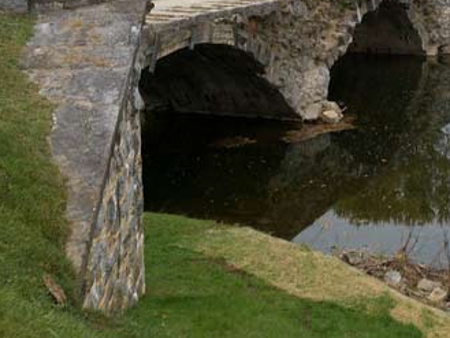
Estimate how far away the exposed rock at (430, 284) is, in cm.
1126.6
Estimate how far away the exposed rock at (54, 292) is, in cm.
531.6
